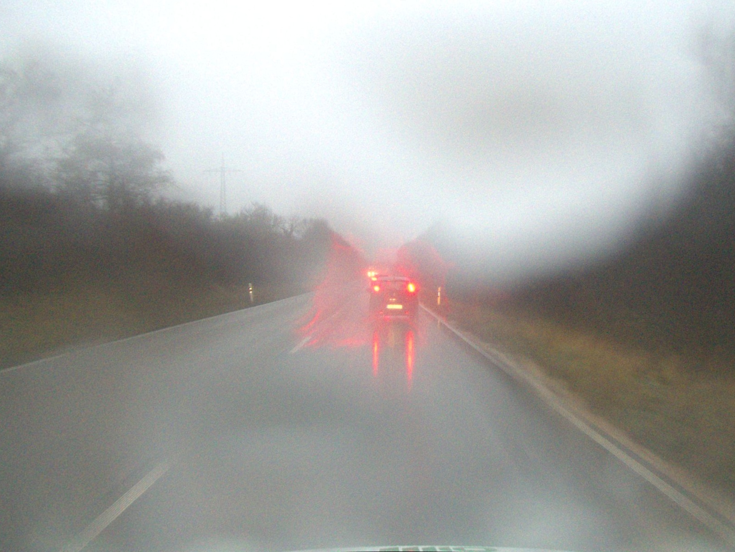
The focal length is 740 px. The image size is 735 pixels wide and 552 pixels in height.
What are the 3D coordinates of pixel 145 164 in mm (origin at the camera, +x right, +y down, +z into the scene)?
(-9303, -4456, 31571)

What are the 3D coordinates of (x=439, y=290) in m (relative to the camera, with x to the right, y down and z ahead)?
(3.57, 0.69, 36.63)

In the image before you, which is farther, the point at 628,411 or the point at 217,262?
the point at 217,262

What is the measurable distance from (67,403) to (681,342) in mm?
13742

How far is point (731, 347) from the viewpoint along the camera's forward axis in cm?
1494

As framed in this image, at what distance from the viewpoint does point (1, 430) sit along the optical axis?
23.9 feet

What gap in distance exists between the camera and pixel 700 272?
17.3 meters

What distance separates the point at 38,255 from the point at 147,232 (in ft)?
37.7

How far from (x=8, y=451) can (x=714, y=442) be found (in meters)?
6.30

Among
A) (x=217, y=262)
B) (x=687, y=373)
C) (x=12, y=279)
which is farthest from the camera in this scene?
(x=217, y=262)

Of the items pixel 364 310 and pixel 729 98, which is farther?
pixel 364 310

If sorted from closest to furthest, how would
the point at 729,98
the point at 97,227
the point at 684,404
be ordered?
the point at 684,404 < the point at 729,98 < the point at 97,227

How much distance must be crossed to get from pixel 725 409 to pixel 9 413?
7946 millimetres

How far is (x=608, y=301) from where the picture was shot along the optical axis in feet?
81.3

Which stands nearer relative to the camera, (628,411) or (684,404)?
(628,411)

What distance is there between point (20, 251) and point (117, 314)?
4.68m

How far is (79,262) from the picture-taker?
25.5 meters

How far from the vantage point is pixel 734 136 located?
747 inches

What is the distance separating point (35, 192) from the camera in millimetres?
21978

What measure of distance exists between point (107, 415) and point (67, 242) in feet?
58.5

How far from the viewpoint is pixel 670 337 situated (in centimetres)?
1815

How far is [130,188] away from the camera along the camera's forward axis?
3159 cm

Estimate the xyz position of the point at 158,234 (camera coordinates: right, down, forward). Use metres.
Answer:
(-10.02, -1.89, 36.06)
